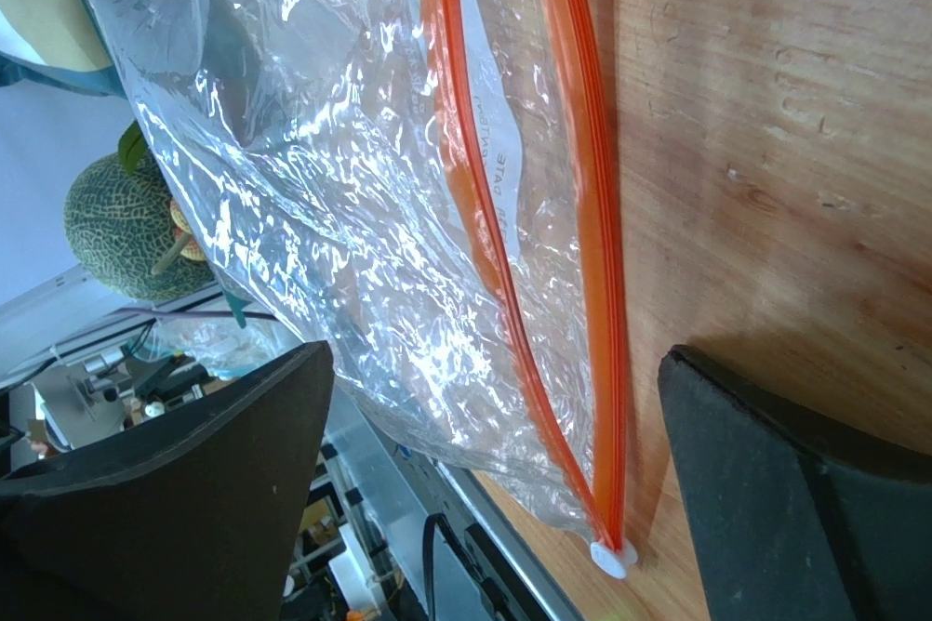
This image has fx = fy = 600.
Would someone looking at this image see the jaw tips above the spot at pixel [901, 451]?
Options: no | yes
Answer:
yes
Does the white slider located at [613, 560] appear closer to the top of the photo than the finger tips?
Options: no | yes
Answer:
no
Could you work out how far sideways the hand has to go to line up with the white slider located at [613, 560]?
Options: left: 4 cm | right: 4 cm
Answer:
right: 4 cm
